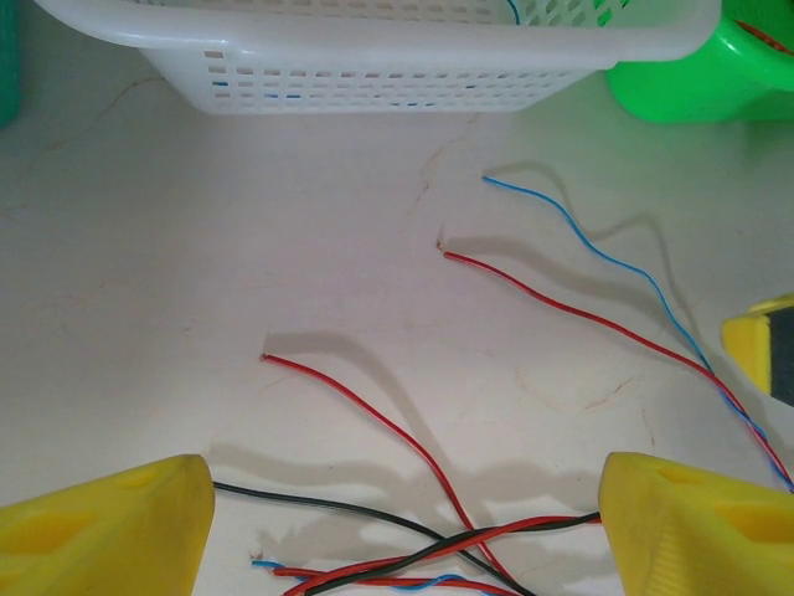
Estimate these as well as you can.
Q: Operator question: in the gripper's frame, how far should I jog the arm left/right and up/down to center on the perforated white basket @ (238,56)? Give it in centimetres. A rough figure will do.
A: 5 cm left, 7 cm up
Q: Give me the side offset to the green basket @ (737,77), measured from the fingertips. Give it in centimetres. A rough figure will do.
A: 16 cm right
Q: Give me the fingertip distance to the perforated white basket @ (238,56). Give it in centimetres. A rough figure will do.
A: Roughly 14 cm
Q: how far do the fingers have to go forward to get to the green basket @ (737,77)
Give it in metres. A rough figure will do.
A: Roughly 0.19 m
